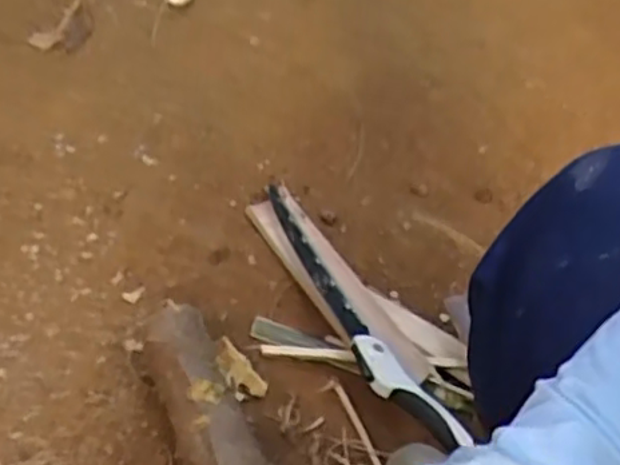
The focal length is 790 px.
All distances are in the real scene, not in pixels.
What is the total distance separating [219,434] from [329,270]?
31.1 cm

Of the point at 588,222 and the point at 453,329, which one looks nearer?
the point at 588,222

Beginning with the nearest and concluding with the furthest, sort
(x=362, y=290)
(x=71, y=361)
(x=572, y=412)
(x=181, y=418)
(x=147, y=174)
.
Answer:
(x=572, y=412) < (x=181, y=418) < (x=71, y=361) < (x=362, y=290) < (x=147, y=174)

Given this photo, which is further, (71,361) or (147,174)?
(147,174)

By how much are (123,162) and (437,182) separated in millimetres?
517

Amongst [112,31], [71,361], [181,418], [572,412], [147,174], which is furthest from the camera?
[112,31]

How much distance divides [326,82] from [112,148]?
0.421 meters

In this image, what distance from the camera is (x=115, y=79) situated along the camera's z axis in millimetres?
1316

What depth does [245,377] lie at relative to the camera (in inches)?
35.63

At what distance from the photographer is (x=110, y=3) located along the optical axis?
1481mm

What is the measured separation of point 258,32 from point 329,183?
17.54 inches

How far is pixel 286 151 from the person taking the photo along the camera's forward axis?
4.208 ft

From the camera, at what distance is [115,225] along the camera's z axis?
1.065m

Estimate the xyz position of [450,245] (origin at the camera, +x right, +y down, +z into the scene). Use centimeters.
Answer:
(20.9, 1.9, 117.6)

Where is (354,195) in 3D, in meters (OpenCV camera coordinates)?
(0.070, -0.057, 1.234)

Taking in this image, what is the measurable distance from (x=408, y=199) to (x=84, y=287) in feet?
1.727

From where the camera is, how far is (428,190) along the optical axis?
49.93 inches

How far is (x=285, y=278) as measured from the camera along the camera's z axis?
1047 millimetres

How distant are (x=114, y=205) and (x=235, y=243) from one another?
18.0cm

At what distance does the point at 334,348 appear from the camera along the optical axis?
96.7 centimetres

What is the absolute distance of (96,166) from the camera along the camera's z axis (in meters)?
1.160

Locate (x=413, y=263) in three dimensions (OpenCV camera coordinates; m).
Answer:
(0.150, 0.046, 1.150)

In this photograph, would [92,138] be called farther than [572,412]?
Yes
